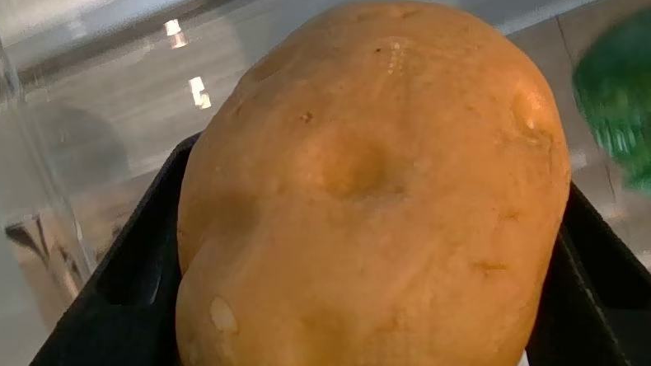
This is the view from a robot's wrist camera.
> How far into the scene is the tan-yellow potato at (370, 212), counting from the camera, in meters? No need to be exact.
0.07 m
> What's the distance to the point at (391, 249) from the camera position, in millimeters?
71 mm
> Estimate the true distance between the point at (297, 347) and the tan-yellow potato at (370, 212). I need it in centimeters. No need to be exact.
2 cm
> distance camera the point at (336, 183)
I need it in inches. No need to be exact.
3 in
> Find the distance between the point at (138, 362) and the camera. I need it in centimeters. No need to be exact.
8 cm
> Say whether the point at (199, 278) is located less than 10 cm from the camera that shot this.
Yes
